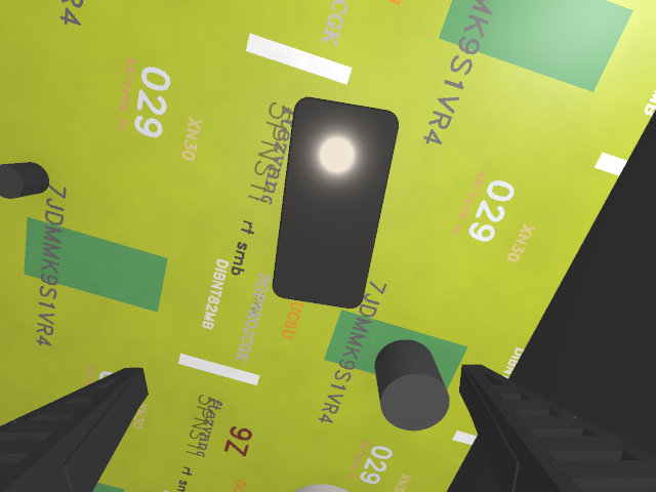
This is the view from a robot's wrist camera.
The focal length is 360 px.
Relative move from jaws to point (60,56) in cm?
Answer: 18.7 centimeters left, 11.9 centimeters up and 19.8 centimeters forward from the fingertips.
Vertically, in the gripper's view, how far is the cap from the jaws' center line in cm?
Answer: You need 3.5 centimeters up.
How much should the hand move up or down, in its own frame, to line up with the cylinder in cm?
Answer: Target offset 11.7 centimeters down.
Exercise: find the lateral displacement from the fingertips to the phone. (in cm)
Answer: Something like 0.9 centimeters right.
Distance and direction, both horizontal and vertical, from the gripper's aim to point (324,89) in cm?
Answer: Correction is 0.3 centimeters right and 9.7 centimeters up.
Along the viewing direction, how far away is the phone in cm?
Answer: 27.4 centimeters or so.
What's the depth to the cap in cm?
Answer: About 26.0 centimeters from the camera.
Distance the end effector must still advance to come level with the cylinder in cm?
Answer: That'd be 14.2 centimeters.
